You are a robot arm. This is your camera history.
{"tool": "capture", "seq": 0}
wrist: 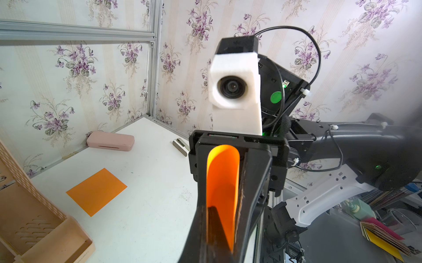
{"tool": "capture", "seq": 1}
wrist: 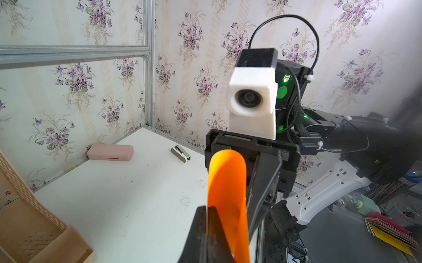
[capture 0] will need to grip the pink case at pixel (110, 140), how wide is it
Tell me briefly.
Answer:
My estimate is 7.1 cm.
